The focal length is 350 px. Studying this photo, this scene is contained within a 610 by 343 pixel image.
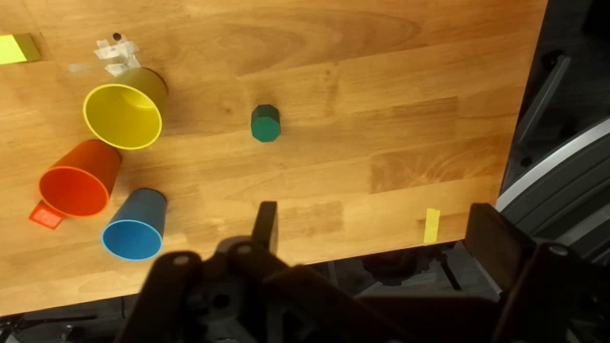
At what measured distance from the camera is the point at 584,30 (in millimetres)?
1187

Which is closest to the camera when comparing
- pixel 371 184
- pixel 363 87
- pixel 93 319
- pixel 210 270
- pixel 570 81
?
pixel 210 270

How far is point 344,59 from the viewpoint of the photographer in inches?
17.84

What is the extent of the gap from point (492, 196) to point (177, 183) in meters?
0.527

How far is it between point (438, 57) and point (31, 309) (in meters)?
0.824

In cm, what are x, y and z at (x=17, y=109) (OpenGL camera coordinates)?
(-36.1, 7.8, -44.7)

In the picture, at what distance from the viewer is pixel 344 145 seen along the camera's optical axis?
52.6 centimetres

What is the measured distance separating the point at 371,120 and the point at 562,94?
120.5cm

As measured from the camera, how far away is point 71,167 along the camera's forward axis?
40.7 centimetres

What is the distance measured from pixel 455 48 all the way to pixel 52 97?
1.689 ft

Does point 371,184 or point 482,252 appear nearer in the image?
point 482,252

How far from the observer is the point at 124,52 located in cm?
42.1

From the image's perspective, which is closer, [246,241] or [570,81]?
[246,241]

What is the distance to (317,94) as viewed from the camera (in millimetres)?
476

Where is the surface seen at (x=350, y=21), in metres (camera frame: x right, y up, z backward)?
(0.055, 0.181, -0.428)

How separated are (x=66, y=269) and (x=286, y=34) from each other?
1.797 feet

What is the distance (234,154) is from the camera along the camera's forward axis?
51.6cm

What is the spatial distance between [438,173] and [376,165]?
0.355ft

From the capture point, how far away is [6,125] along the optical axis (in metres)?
0.457

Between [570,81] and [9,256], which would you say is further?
[570,81]

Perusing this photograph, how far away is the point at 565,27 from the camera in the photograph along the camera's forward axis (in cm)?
118.0

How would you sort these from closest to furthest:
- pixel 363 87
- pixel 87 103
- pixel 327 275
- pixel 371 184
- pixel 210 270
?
pixel 210 270 < pixel 87 103 < pixel 363 87 < pixel 371 184 < pixel 327 275

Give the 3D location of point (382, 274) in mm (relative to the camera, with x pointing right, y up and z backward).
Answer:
(282, -375, -1293)
